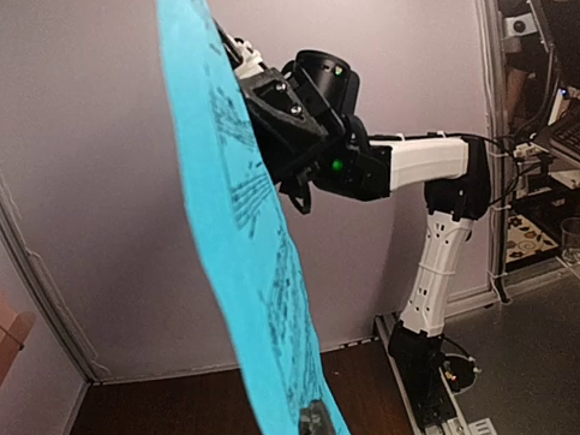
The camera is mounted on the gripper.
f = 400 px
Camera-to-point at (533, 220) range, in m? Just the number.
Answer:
1.043
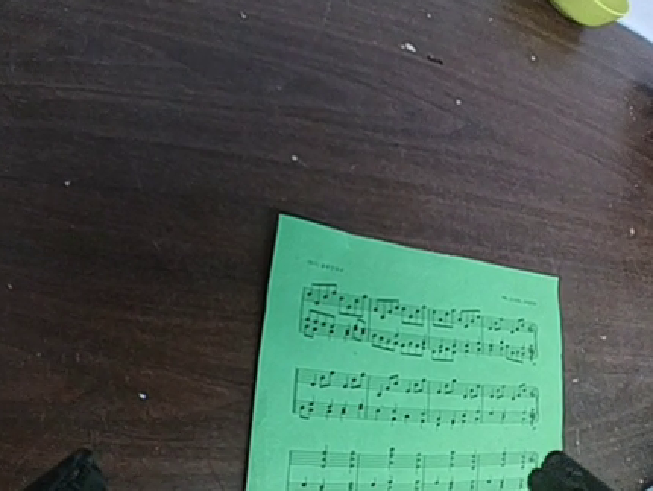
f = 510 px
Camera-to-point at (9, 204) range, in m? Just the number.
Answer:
0.231
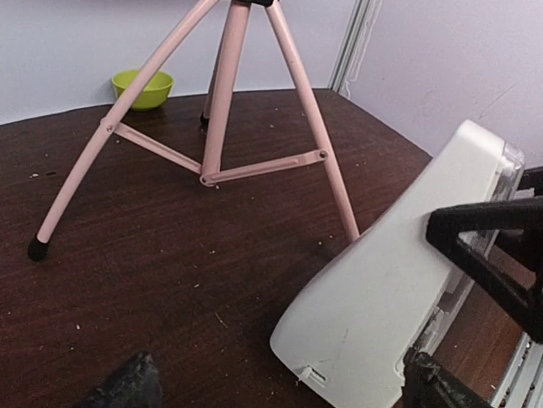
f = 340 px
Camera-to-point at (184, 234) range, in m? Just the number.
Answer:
0.363
